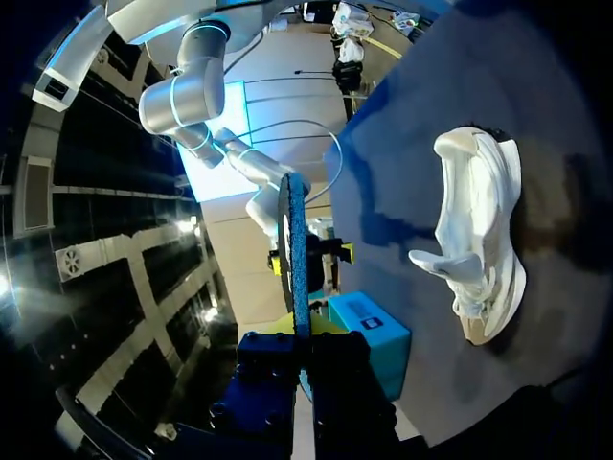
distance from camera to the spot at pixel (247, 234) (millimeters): 2313
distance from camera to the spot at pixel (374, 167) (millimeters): 532
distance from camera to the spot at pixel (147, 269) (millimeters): 3450
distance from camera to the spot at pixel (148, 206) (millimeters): 3745
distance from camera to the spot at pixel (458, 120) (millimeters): 211
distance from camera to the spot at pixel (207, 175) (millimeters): 1642
